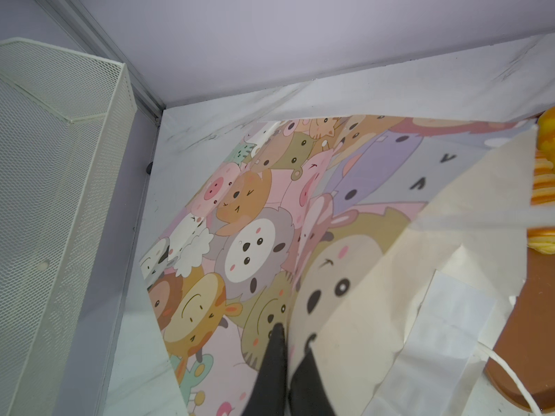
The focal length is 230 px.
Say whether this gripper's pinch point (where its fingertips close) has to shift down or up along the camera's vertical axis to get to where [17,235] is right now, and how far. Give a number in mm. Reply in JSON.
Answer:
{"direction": "up", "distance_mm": 21}

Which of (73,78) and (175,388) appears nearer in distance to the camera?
(73,78)

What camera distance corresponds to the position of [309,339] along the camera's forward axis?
0.244 feet

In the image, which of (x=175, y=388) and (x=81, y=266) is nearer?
(x=81, y=266)

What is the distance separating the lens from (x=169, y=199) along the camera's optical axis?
0.414m

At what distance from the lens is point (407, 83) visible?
38.1 centimetres

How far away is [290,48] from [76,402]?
1.905ft

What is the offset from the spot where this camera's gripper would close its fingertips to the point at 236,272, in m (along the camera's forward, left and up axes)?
(0.130, 0.043, -0.007)

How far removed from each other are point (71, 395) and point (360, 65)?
2.118 feet

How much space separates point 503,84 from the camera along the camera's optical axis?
341 millimetres

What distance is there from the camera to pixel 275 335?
87 millimetres

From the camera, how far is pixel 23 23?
0.317 meters

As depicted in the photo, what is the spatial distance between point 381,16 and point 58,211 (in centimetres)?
51.8

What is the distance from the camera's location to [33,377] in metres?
0.166

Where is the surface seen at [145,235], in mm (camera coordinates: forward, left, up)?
(402, 218, -43)

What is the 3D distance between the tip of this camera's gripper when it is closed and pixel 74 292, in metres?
0.204

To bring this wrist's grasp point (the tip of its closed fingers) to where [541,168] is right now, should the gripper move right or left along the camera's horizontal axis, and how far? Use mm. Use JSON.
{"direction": "right", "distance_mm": 299}

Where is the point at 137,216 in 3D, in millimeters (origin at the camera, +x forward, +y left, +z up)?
(425, 244, -14)

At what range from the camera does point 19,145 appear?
0.903 feet

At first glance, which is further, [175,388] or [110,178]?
[175,388]

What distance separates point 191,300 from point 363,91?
0.394 m

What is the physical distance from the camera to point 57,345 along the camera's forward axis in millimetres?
190

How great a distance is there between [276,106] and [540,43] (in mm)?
437

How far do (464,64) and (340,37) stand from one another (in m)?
0.210

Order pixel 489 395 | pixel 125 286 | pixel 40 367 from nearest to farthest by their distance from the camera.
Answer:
1. pixel 40 367
2. pixel 489 395
3. pixel 125 286

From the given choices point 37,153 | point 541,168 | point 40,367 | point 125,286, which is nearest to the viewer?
point 40,367

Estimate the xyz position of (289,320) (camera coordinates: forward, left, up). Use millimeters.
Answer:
(83, -4, -37)
